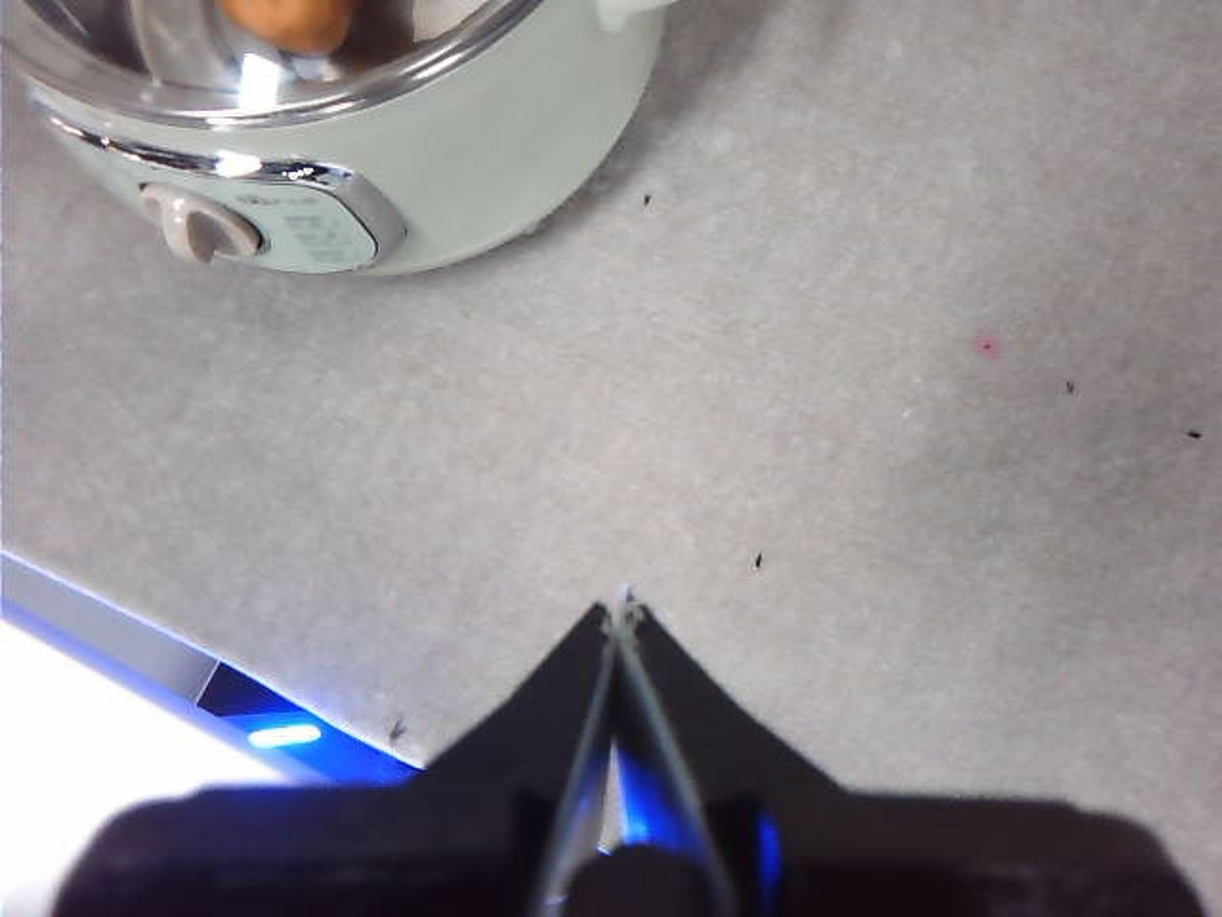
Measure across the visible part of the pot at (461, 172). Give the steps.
Real size ≈ 19.7 cm
Edges: (56, 138), (617, 138)
Size in the image = 617 − 56 = 561 px
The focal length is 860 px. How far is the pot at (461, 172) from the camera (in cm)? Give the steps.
Distance = focal length × real size / size in the image = 860 × 19.7 / 561 = 30.2 cm
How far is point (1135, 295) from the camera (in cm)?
37.3
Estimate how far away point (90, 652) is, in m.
0.364
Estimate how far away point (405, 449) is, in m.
0.376
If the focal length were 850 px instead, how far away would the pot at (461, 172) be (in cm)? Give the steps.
Distance = focal length × real size / size in the image = 850 × 19.7 / 561 = 29.8 cm
